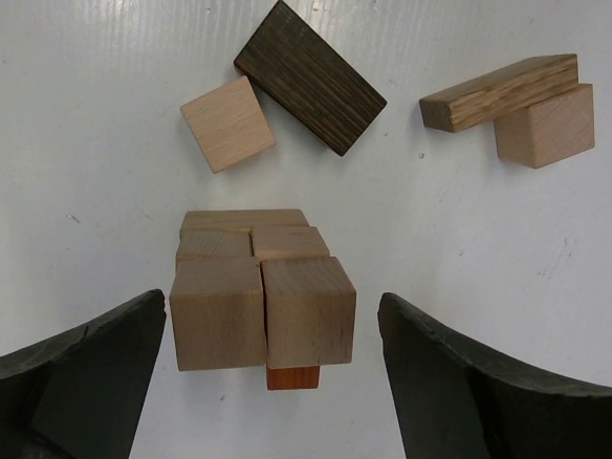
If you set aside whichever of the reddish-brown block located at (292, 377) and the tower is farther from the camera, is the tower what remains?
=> Yes
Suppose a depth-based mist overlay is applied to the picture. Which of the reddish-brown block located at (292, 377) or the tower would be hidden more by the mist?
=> The reddish-brown block
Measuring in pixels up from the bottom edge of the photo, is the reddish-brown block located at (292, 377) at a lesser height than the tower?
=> Yes
